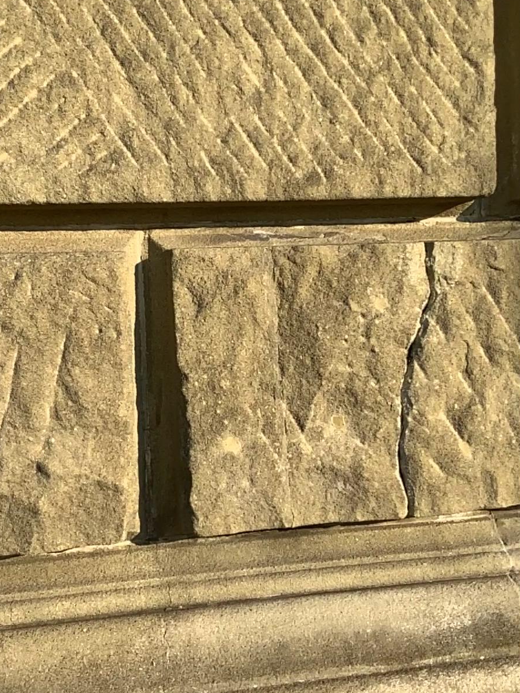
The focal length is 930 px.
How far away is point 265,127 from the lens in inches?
55.3

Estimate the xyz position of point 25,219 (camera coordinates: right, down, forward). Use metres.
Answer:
(-0.36, -0.20, 1.42)

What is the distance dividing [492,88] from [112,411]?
834 mm

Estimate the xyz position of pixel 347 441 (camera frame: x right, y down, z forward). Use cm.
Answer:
(14, 15, 146)

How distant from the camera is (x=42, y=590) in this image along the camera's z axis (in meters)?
1.42

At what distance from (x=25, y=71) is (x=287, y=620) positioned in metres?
0.92

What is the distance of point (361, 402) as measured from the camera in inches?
57.6

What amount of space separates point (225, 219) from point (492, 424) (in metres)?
0.55

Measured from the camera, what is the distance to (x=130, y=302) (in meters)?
1.40

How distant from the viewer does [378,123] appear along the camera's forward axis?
1448 millimetres

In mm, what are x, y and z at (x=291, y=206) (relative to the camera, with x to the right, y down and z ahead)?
(52, -233, 1537)

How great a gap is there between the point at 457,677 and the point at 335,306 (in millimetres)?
599

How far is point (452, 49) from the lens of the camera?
1485mm

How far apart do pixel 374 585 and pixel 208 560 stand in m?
0.28

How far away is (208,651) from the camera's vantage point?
4.63 feet

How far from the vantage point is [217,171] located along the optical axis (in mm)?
1382

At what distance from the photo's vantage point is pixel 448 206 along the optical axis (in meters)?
1.60
